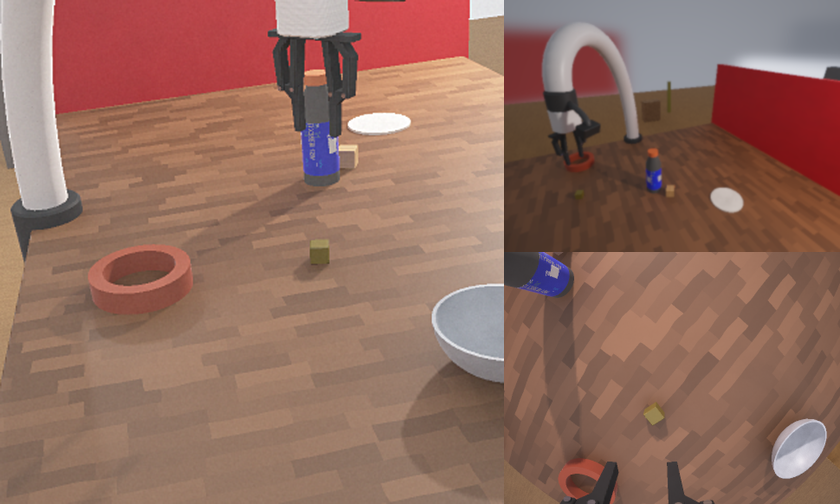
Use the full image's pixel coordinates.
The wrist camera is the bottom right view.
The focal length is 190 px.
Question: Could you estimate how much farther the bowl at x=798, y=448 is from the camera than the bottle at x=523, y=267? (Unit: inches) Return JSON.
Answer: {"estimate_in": 6.8}

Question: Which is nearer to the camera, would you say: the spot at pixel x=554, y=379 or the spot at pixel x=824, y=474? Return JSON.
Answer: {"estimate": "spot at pixel x=554, y=379"}

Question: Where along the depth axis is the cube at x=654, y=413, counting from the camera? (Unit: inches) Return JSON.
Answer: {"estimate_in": 9.5}

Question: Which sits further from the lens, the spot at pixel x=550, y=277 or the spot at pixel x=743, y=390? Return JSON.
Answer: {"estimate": "spot at pixel x=743, y=390"}

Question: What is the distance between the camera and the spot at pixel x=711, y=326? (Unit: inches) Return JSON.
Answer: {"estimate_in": 9.4}

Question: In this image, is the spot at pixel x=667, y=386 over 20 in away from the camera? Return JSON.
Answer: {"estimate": false}

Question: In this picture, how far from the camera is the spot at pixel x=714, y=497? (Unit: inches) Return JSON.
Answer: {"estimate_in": 12.2}

